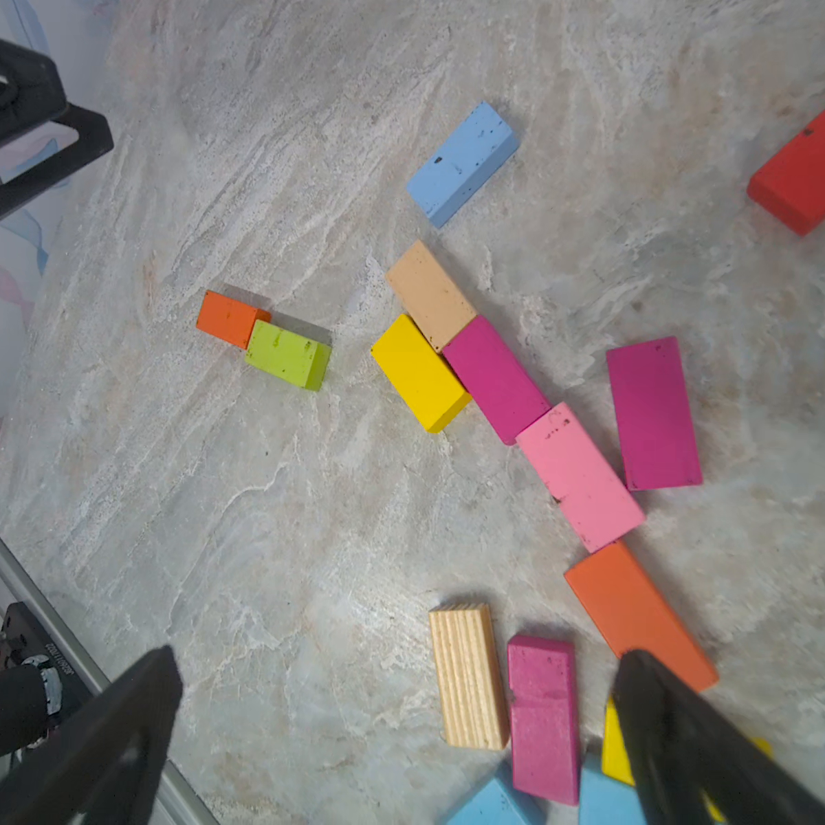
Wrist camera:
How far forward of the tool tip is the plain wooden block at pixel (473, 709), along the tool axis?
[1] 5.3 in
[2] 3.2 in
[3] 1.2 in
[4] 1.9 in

[2] 3.2 in

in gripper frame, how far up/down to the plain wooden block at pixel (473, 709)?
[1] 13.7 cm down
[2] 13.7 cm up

[1] 13.7 cm down

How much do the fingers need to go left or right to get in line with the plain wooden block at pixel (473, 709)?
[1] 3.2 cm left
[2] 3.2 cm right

[2] 3.2 cm right

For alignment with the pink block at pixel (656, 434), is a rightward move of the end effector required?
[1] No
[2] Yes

[2] Yes

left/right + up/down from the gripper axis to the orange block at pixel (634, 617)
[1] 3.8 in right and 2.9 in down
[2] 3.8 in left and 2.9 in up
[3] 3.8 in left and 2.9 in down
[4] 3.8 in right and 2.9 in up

[1] 3.8 in right and 2.9 in down

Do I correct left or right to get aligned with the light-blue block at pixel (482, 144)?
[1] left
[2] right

[2] right

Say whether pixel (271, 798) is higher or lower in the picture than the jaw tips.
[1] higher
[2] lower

[2] lower

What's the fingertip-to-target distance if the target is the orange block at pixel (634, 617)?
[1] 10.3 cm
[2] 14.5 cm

[2] 14.5 cm

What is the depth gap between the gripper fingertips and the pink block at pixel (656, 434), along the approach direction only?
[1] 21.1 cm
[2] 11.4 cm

[2] 11.4 cm

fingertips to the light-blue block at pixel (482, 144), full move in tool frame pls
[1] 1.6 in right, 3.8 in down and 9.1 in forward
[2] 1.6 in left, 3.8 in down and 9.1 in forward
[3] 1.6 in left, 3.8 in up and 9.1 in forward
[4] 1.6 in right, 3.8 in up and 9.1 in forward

[4] 1.6 in right, 3.8 in up and 9.1 in forward

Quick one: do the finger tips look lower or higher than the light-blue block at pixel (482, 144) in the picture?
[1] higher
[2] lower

[2] lower

